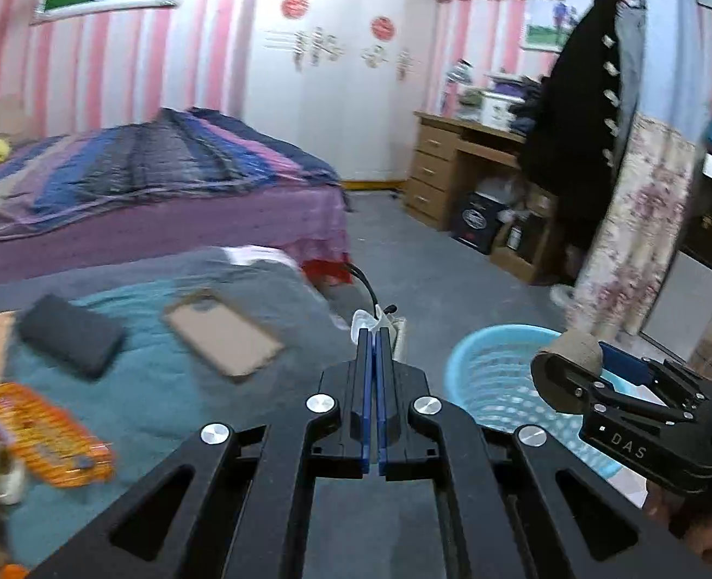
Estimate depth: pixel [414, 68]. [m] Approx. 2.33 m.
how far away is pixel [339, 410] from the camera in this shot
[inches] Approx. 3 in.
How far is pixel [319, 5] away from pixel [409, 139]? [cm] Approx. 139 cm.
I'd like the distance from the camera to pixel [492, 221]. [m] Approx. 1.82 m.
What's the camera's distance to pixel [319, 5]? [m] Approx. 1.70 m.
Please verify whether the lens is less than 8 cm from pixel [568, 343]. No.
